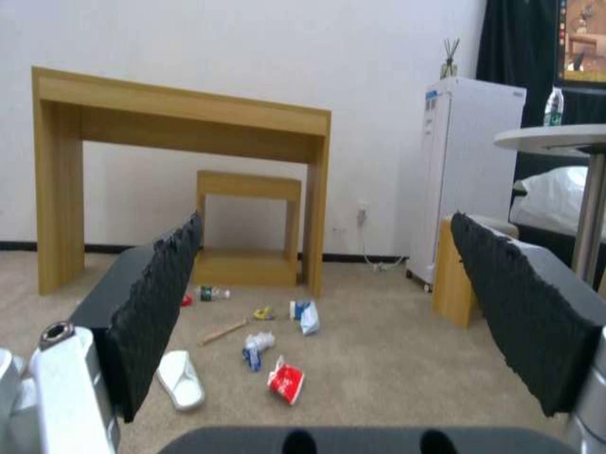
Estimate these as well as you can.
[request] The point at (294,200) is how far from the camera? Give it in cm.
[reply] 175 centimeters
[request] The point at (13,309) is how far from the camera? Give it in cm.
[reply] 125 centimeters
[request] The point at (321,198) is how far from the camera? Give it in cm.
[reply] 163 centimeters
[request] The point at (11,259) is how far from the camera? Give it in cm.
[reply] 174 centimeters
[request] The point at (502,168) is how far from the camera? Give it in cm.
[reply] 191 centimeters
